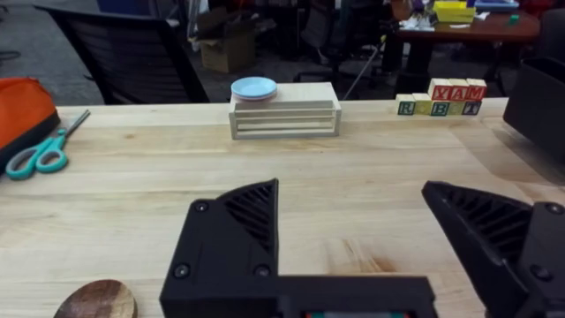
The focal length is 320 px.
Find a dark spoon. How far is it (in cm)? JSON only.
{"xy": [95, 299], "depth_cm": 30.1}
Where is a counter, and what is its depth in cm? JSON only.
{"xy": [371, 177], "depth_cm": 46.5}
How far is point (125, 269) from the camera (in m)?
0.345
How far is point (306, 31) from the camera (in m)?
2.523
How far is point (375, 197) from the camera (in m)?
0.431
